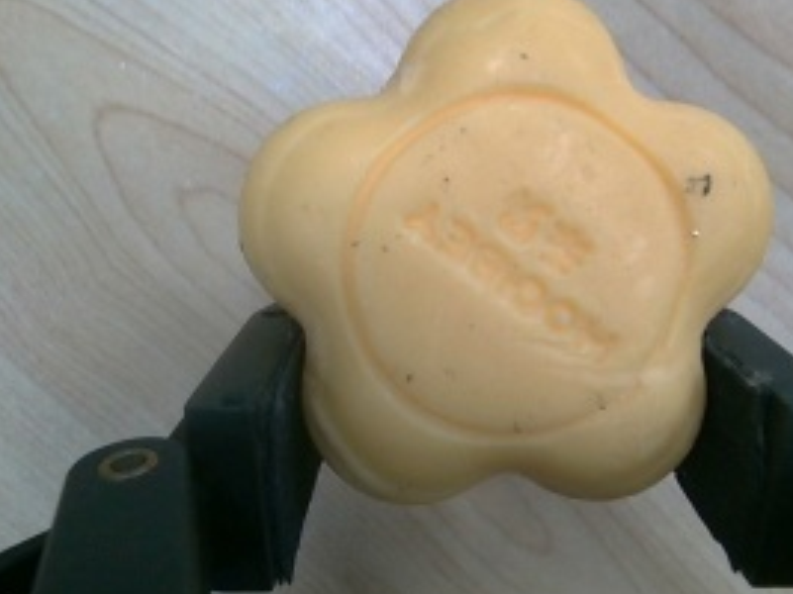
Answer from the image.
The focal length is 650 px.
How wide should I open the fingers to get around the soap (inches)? 2.3 in
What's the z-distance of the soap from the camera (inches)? 2.6 in
